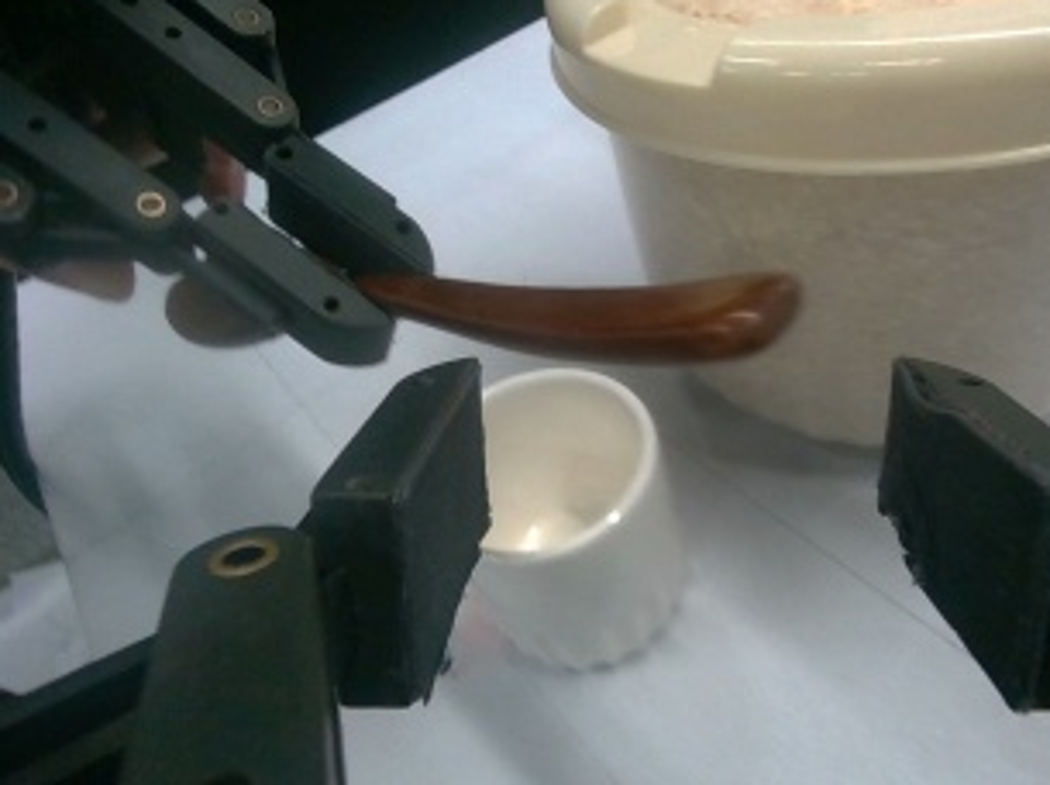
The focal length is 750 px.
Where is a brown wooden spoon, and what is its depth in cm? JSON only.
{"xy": [697, 321], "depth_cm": 10.1}
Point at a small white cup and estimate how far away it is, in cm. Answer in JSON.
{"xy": [580, 566], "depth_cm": 18.0}
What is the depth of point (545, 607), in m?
0.191
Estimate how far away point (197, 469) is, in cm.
31.8
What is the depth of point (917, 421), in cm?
9.1
